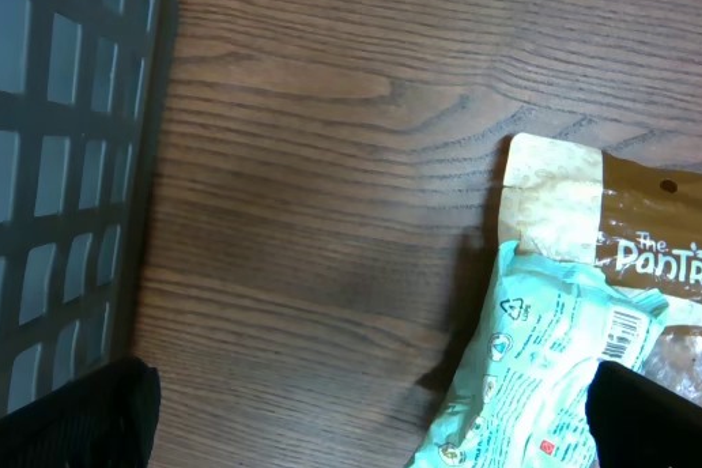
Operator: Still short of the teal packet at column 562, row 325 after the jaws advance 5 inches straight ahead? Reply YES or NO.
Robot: NO.
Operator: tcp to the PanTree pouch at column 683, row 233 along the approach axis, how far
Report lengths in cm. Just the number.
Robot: 10
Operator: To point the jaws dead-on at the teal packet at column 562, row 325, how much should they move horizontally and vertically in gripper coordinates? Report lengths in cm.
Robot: right 8; down 4
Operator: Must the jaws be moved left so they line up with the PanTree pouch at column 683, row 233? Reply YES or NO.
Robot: NO.
